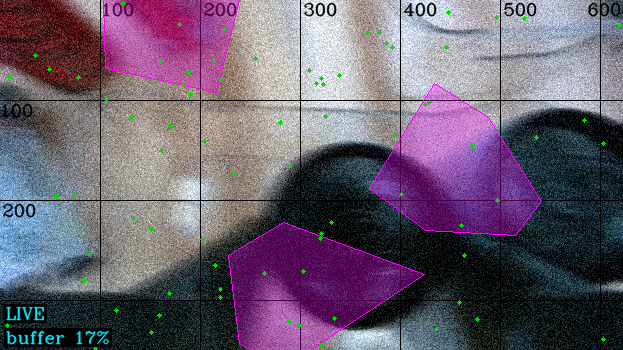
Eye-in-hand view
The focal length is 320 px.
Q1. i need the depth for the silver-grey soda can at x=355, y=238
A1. The depth of the silver-grey soda can at x=355, y=238 is 0.088 metres.

